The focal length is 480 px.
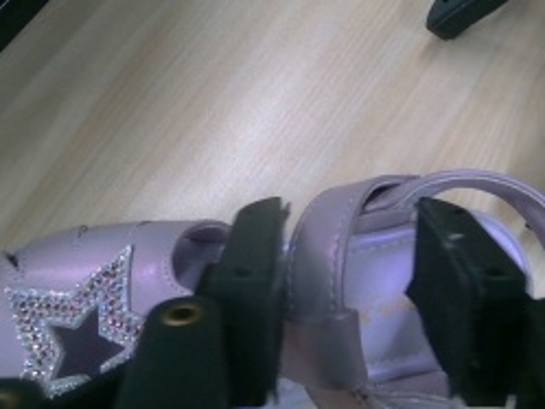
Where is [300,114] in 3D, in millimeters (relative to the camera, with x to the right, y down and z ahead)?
(11, -34, 183)

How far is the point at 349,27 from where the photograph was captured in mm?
192

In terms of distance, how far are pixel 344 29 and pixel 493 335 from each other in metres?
0.150

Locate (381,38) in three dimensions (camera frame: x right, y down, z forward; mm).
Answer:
(45, -68, 191)

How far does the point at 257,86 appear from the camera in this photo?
0.607 feet

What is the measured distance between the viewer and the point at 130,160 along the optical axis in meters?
0.178

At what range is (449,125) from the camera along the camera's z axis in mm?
183

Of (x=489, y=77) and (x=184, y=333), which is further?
(x=489, y=77)

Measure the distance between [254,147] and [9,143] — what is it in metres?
0.089

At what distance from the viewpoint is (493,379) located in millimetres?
74

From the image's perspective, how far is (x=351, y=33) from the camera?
191 millimetres

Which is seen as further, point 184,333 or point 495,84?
point 495,84

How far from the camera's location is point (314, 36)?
19.0 cm

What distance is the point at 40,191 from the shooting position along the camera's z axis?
0.175m

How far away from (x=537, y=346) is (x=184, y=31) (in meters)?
0.169

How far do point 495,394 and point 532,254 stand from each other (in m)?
0.116
